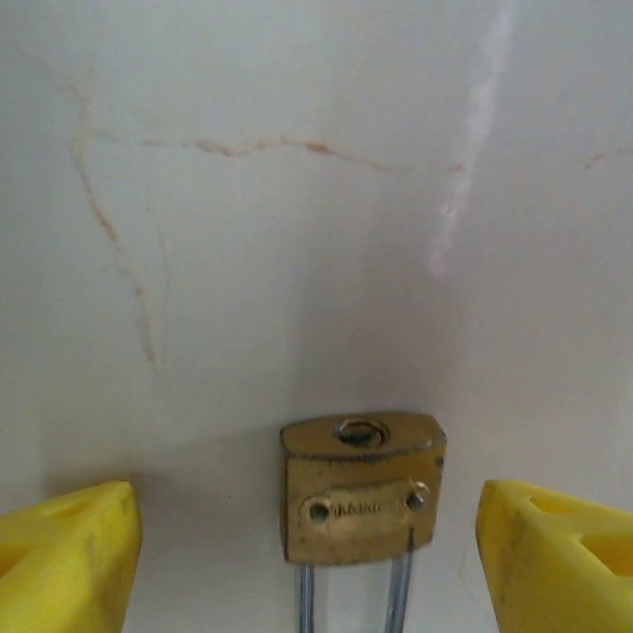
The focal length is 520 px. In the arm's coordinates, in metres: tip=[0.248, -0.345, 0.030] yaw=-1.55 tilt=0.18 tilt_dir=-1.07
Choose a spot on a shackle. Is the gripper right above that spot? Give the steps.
Shackle: at (302, 600)
Going straight down, the gripper lands at: (308, 508)
Offset right in the picture: about -0.001 m
Offset up in the picture: about -0.032 m
Picture right, in the arm's axes = (cos(yaw), sin(yaw)) = (cos(-1.55), sin(-1.55)) = (0.021, -1.000)
Picture up, in the arm's axes = (-sin(yaw), cos(yaw)) = (1.000, 0.021)
Move = offset right * picture right + offset up * picture up = -0.001 * (0.021, -1.000) + (-0.032) * (1.000, 0.021) = (-0.032, 0.000) m
Target = tip + move = (0.248, -0.345) + (-0.032, 0.000) = (0.216, -0.345) m
Length of the move = sqrt((-0.032)^2 + 0.000^2) = 0.032 m
Lined up (within 0.02 m)? 0.032 >= 0.02, so no
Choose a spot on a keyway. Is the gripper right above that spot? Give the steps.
Keyway: at (361, 430)
Going straight down, the gripper lands at: (308, 508)
Offset right in the picture: about 0.011 m
Offset up in the picture: about 0.012 m
Picture right, in the arm's axes = (cos(yaw), sin(yaw)) = (cos(-1.55), sin(-1.55)) = (0.021, -1.000)
Picture up, in the arm's axes = (-sin(yaw), cos(yaw)) = (1.000, 0.021)
Move = offset right * picture right + offset up * picture up = 0.011 * (0.021, -1.000) + 0.012 * (1.000, 0.021) = (0.012, -0.011) m
Target = tip + move = (0.248, -0.345) + (0.012, -0.011) = (0.260, -0.356) m
Length of the move = sqrt(0.012^2 + (-0.011)^2) = 0.016 m
Lined up (within 0.02 m)? 0.016 < 0.02, so yes
